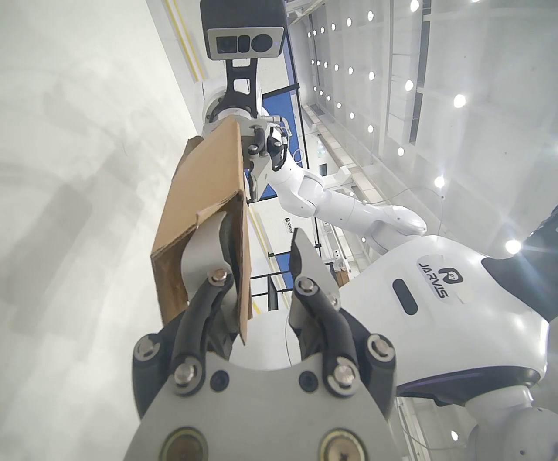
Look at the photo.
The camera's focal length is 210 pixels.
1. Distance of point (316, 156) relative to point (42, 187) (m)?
About 7.050 m, straight-line.
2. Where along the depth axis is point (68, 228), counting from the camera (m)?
The camera is 0.208 m from point (68, 228).
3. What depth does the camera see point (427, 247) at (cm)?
40.0 cm, roughly.
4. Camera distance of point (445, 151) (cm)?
Around 382.5 cm.
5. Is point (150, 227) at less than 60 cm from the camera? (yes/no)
Yes
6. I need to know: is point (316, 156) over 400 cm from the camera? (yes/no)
Yes
